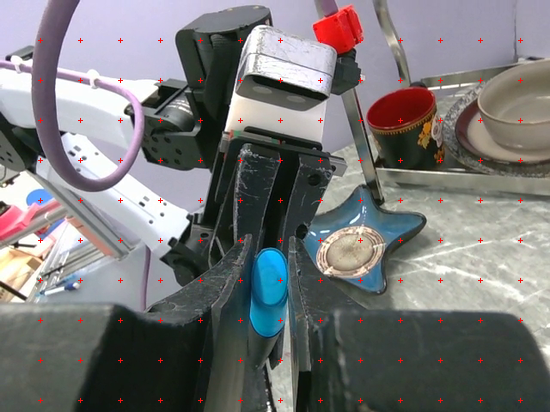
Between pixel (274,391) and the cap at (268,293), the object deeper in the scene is pixel (274,391).
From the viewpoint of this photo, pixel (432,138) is 20.2 inches away.
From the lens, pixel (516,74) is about 19.9 inches away.
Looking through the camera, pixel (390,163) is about 22.3 inches away.
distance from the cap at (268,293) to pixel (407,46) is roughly 28.6 inches
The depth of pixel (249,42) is 6.0 inches.
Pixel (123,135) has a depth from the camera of 12.5 inches.
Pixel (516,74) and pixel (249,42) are 20.7 inches apart.
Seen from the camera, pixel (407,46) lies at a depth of 27.5 inches.
